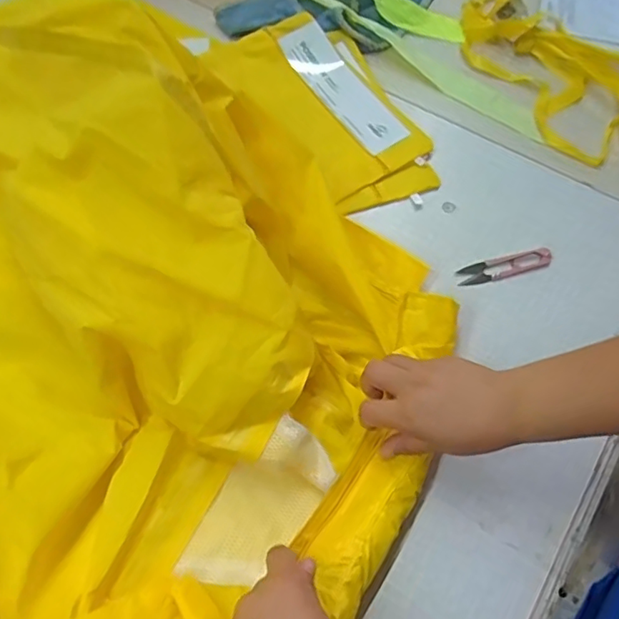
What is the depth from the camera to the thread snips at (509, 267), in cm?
60.4
